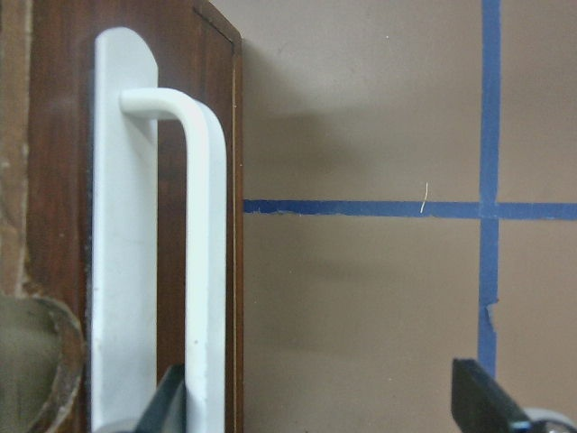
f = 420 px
Measure the sideways offset of the handle at <129, 101> from the jaws. Roughly is fine.
Left 7 cm.

To aim at the handle at <129, 101>, must I shift up or down in what my camera sees?
Up.

depth of the handle at <129, 101>
Roughly is fine.
14 cm.

